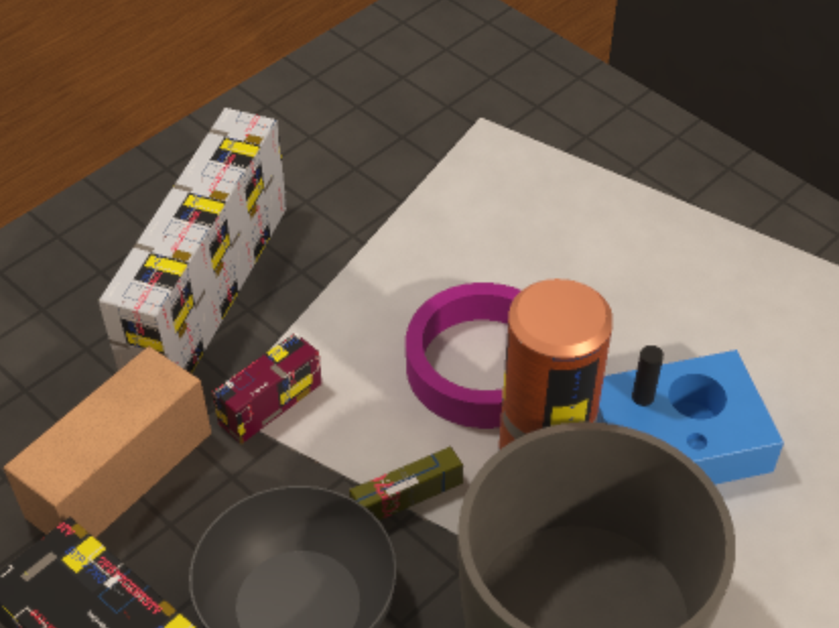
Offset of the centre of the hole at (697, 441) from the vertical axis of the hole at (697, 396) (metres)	0.033 m
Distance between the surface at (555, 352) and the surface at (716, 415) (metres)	0.178 m
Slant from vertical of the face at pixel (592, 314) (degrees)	90 degrees
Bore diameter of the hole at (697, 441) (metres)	0.012 m
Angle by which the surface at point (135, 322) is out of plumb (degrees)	1 degree
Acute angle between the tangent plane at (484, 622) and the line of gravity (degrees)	3 degrees
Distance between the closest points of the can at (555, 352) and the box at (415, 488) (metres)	0.023 m
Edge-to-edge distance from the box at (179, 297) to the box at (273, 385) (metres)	0.034 m
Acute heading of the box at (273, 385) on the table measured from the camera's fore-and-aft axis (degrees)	45 degrees
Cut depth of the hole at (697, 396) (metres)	0.027 m
